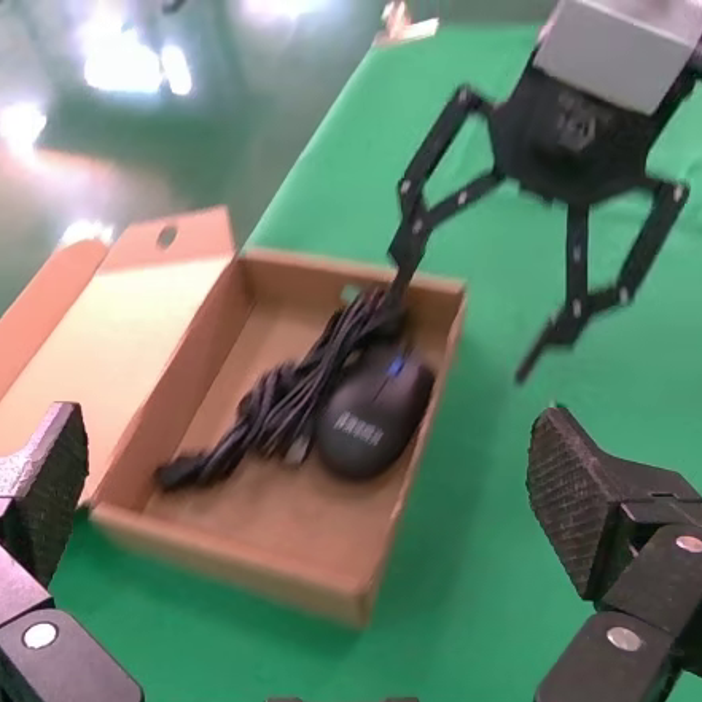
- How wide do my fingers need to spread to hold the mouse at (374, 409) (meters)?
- 0.062 m.
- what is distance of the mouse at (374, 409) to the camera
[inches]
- 18.5 in.
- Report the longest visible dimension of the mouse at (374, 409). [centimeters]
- 10.5 cm.
